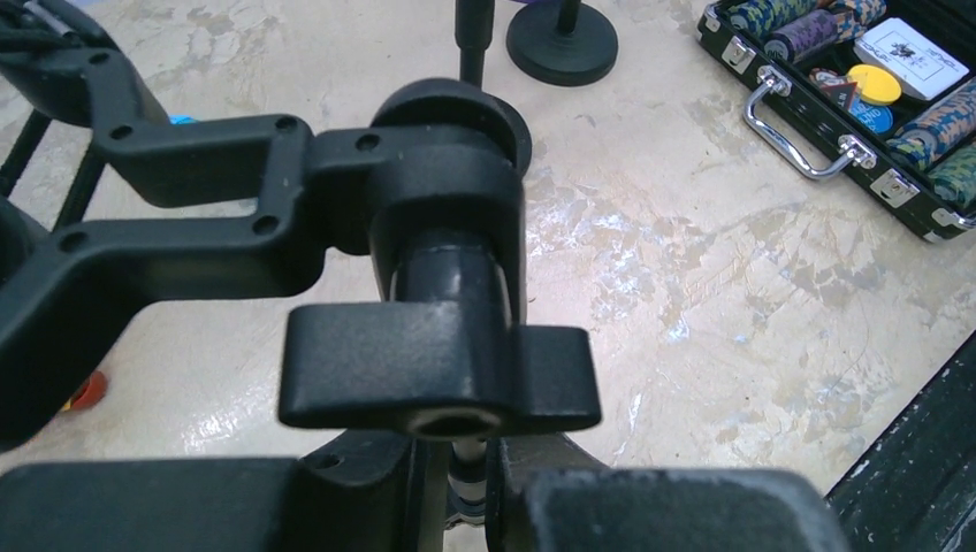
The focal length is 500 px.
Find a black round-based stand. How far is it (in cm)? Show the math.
Location: (561, 43)
Endpoints: (506, 43), (617, 43)
Span in the image = 617 − 506 = 111 px
Actual span ≈ 10.7 cm
Distance from the camera = focal length × actual span ÷ span in the image = 500 × 10.7 ÷ 111 = 48.2 cm
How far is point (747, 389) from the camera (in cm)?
35.2
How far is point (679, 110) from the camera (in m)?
0.465
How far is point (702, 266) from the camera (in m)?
0.393
